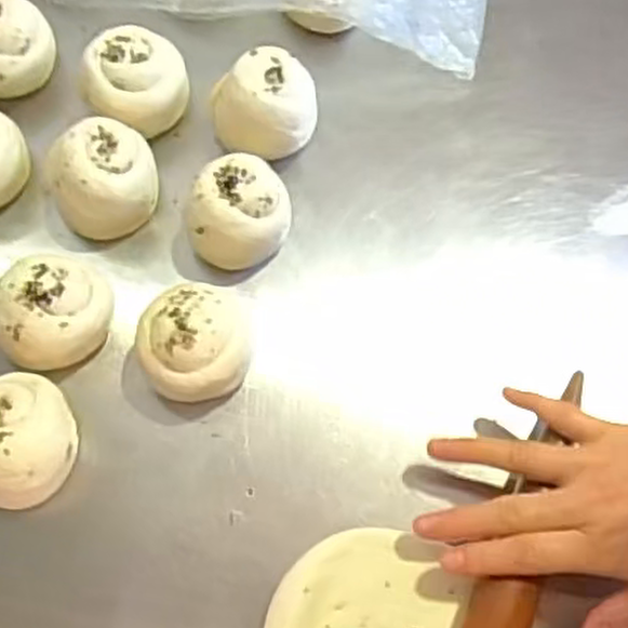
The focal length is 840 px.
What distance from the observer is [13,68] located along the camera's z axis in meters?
0.526

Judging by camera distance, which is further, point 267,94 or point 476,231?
point 476,231

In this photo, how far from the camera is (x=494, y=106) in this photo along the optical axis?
557 mm

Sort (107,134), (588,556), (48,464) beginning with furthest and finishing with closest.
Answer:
(107,134) → (48,464) → (588,556)

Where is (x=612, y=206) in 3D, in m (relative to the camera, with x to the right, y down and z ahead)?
(0.192, -0.069, 0.546)

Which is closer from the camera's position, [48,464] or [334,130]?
[48,464]

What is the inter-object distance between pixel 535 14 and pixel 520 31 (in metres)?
0.018

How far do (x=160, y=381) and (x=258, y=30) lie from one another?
251 mm

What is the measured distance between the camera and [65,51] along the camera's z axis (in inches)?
22.99

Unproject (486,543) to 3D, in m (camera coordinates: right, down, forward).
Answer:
(0.085, 0.113, 0.407)

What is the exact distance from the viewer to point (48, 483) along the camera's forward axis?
0.438 m

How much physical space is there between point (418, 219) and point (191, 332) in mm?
184

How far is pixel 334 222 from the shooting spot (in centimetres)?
54.4

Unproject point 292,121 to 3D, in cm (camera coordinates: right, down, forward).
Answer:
(-1.3, -11.5, 50.5)

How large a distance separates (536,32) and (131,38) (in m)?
0.271

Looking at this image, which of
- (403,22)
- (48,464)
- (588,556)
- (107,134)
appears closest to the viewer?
(588,556)

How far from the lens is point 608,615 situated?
39.0 cm

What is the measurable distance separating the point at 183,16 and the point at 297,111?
4.31 inches

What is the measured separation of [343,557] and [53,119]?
35.7cm

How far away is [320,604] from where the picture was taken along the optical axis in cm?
42.9

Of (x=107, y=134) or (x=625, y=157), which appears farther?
(x=625, y=157)

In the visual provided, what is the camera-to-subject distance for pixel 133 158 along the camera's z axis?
0.487 m

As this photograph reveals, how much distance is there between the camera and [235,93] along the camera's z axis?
49.8 cm
